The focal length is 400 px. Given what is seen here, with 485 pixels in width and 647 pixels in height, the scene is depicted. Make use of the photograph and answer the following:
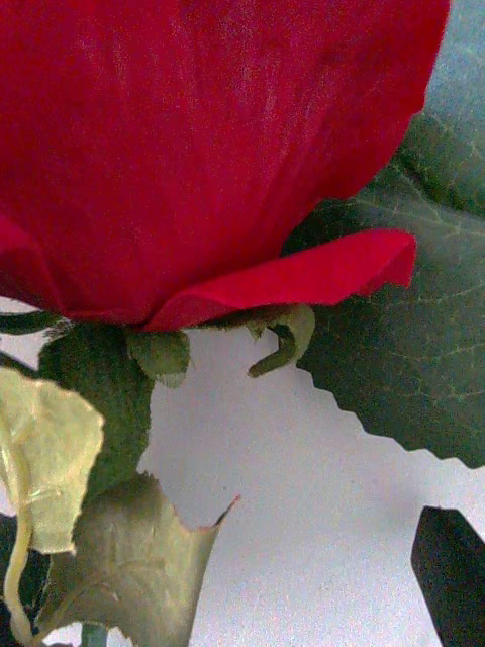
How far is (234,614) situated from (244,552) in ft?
0.06

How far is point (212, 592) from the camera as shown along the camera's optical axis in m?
0.11

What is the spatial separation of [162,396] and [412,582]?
0.299 feet

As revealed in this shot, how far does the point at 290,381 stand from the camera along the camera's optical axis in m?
0.10

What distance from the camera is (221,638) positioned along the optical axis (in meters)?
0.11

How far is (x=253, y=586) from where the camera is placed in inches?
4.31

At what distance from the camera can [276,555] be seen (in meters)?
0.11

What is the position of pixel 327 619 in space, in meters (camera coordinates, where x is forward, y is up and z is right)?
(0.113, -0.085, 0.025)

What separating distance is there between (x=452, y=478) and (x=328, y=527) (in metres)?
0.04

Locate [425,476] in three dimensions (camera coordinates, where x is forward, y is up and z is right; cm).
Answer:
(11.0, -4.3, 5.2)

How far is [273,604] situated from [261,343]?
0.247ft

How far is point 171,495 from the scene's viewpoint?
0.337 feet

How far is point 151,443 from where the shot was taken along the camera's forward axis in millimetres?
102

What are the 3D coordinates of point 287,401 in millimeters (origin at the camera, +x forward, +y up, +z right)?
(103, -20, 12)

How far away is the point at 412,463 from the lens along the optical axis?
10.9cm

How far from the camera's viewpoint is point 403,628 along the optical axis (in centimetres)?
11.6

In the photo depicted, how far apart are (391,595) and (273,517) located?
0.04 m
